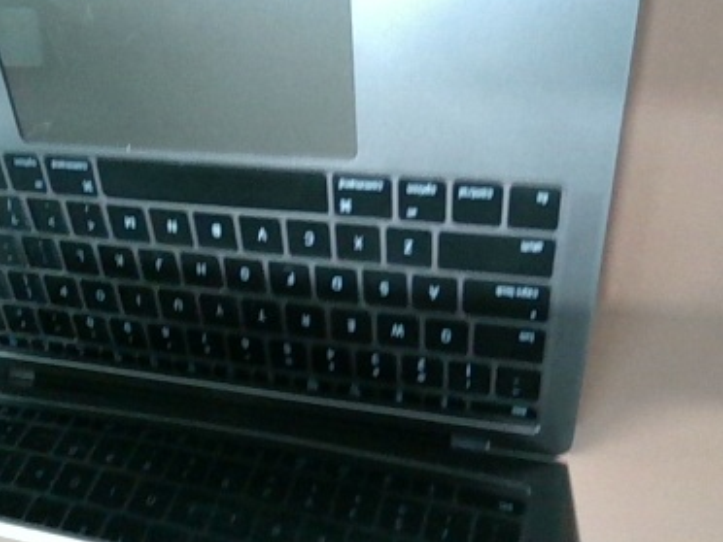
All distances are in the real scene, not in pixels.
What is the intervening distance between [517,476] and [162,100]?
0.619ft

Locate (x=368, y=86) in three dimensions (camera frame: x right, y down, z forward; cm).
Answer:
(0.2, -6.0, 24.9)

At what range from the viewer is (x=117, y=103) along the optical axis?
0.276 m

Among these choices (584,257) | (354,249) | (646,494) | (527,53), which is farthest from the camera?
(646,494)

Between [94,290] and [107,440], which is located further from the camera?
[94,290]

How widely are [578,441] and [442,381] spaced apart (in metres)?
0.063

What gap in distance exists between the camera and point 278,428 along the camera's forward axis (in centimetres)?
30.9

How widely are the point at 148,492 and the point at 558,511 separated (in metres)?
0.140

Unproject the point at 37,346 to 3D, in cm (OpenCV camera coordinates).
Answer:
(-15.2, 3.6, 35.1)

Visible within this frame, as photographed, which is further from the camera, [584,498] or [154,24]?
[584,498]

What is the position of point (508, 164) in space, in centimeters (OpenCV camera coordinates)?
(4.8, -3.5, 24.9)

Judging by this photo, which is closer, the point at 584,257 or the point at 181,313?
the point at 584,257

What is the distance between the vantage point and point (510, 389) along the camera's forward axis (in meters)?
0.292

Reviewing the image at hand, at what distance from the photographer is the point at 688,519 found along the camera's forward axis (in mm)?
309

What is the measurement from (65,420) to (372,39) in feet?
0.616

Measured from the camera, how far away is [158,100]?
271mm

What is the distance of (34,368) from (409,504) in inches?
8.14

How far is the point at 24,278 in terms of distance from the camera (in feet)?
1.088

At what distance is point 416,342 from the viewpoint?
29.2 centimetres

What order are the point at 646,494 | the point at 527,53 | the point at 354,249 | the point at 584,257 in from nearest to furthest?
the point at 527,53, the point at 584,257, the point at 354,249, the point at 646,494

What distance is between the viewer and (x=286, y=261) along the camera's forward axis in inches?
11.44

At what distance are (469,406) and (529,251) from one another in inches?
2.94

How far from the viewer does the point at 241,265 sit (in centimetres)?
29.6
